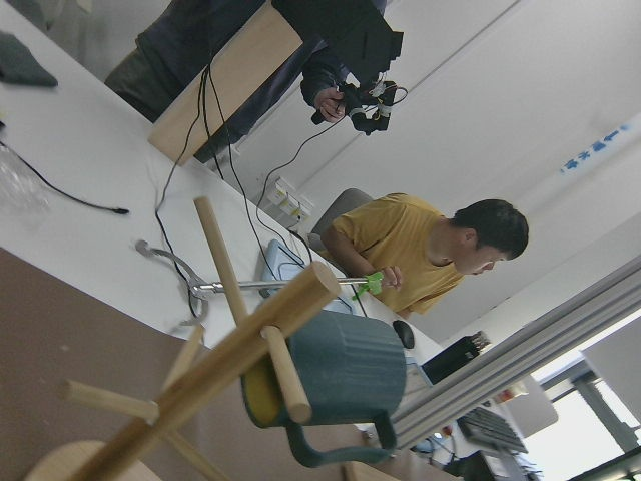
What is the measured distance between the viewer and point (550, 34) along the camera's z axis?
2.364 m

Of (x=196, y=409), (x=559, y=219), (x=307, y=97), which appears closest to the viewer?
(x=196, y=409)

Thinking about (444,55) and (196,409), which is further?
(444,55)

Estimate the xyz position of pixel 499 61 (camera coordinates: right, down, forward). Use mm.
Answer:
(929, -947, 2426)

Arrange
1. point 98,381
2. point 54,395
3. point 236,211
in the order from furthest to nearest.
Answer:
point 236,211 → point 98,381 → point 54,395

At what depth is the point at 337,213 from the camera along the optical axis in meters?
1.860

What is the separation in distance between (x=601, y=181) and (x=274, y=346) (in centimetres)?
275.4

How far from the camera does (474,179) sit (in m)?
2.801

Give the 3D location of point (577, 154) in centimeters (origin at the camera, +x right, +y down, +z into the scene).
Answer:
(151.2, -52.2, 274.3)

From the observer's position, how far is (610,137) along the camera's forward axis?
242.0 centimetres

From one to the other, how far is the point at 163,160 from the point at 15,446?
0.799 m

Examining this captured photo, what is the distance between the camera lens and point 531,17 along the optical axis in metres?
2.314

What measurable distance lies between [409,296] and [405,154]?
1228 mm

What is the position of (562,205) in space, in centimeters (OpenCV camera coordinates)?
(133.9, -20.8, 258.4)

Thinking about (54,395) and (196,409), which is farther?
(54,395)

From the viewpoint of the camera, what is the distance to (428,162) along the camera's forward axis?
2.727m

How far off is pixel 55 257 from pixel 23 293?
216 mm

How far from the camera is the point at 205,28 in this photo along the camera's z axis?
130.0 centimetres

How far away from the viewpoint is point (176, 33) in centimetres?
131.7

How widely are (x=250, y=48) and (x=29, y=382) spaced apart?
2.574 ft

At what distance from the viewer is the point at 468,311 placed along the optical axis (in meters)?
2.659

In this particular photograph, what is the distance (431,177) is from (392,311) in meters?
1.345

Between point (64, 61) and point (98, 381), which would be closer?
point (98, 381)
